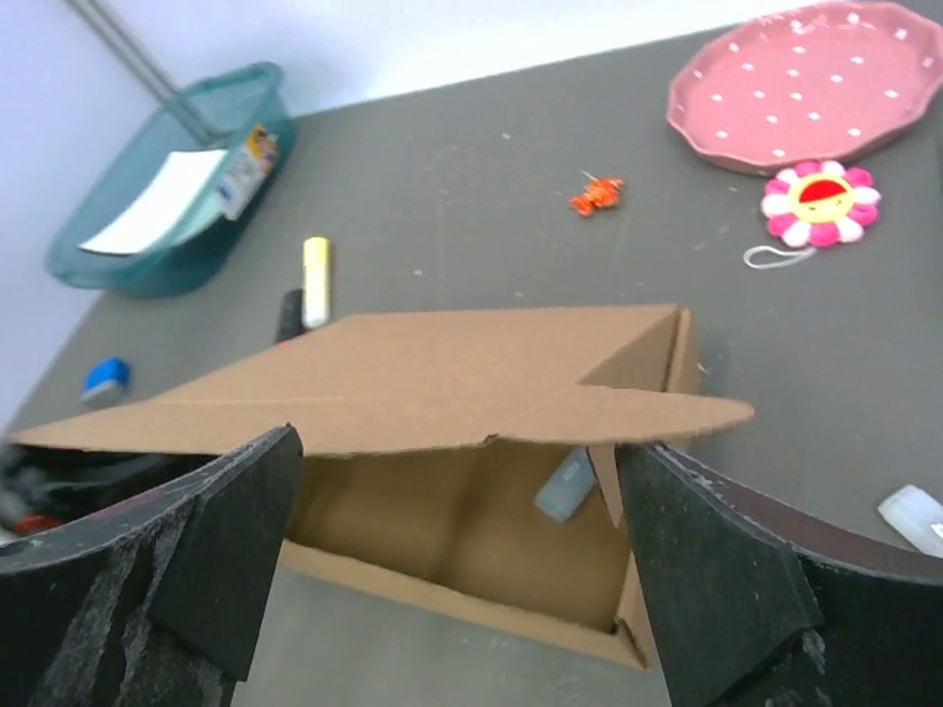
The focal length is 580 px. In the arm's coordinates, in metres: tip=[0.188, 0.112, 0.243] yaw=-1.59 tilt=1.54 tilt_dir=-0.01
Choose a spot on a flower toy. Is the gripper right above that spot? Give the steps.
Flower toy: at (819, 205)
Spot straight below the gripper: (628, 629)
Offset right in the picture ≈ 0.180 m
Offset up in the picture ≈ 0.247 m
Picture right, in the arm's axes = (cos(yaw), sin(yaw)) = (cos(-1.59), sin(-1.59)) = (-0.019, -1.000)
Picture up, in the arm's axes = (-sin(yaw), cos(yaw)) = (1.000, -0.019)
Move = offset right × picture right + offset up × picture up = 0.180 × (-0.019, -1.000) + 0.247 × (1.000, -0.019) = (0.244, -0.185) m
Goal = tip + move = (0.188, 0.112) + (0.244, -0.185) = (0.432, -0.073) m
Length of the move = √(0.244² + (-0.185)²) = 0.306 m
Lined up (within 0.02 m)? 0.306 ≥ 0.02, so no
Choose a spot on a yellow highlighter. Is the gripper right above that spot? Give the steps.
Yellow highlighter: at (316, 305)
Spot straight below the gripper: (628, 629)
Offset right in the picture ≈ -0.243 m
Offset up in the picture ≈ 0.310 m
Picture right, in the arm's axes = (cos(yaw), sin(yaw)) = (cos(-1.59), sin(-1.59)) = (-0.019, -1.000)
Picture up, in the arm's axes = (-sin(yaw), cos(yaw)) = (1.000, -0.019)
Move = offset right × picture right + offset up × picture up = -0.243 × (-0.019, -1.000) + 0.310 × (1.000, -0.019) = (0.315, 0.237) m
Goal = tip + move = (0.188, 0.112) + (0.315, 0.237) = (0.503, 0.349) m
Length of the move = √(0.315² + 0.237²) = 0.394 m
Lined up (within 0.02 m)? 0.394 ≥ 0.02, so no
